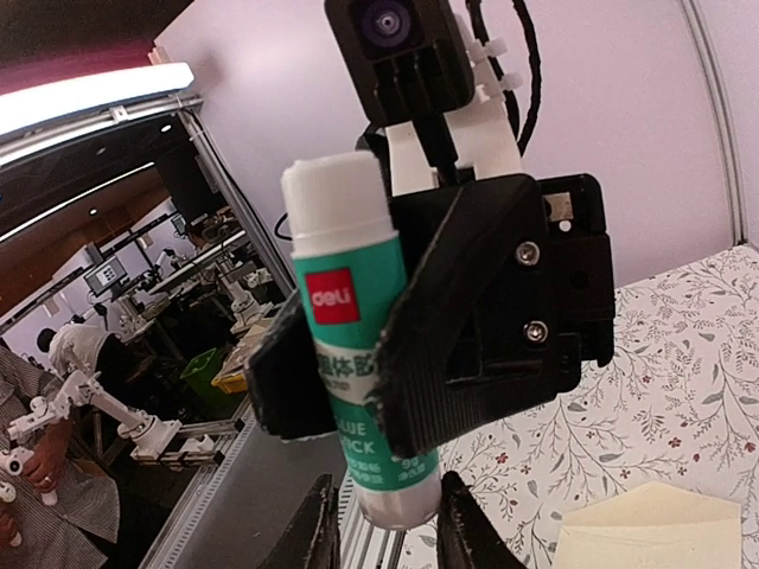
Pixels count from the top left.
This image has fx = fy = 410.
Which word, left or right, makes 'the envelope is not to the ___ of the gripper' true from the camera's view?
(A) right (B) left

(B) left

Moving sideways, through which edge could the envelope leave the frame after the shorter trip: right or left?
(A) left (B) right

(B) right

